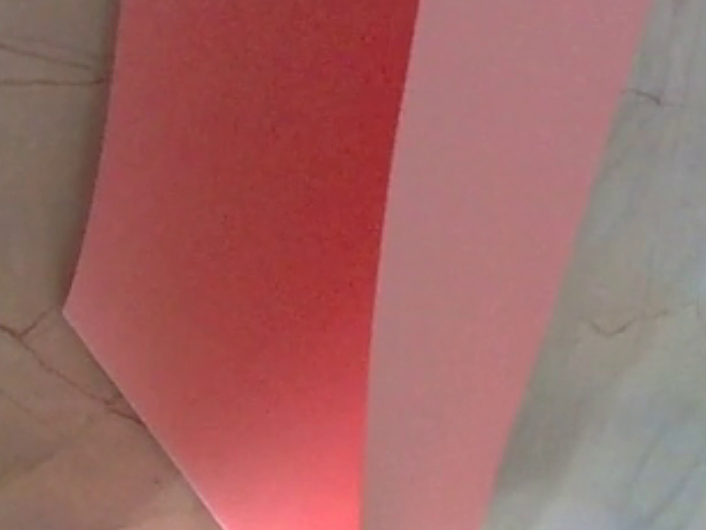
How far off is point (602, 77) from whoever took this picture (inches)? Roughly 6.1 inches from the viewpoint.
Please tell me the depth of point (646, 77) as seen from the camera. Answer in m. 0.166 meters or so.
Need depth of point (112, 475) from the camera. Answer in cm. 10.0 centimeters or so.
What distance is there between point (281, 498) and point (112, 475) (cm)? roughly 2.2 centimeters
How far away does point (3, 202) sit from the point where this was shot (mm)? Maybe 79 millimeters.
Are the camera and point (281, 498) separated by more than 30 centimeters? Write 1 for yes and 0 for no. 0
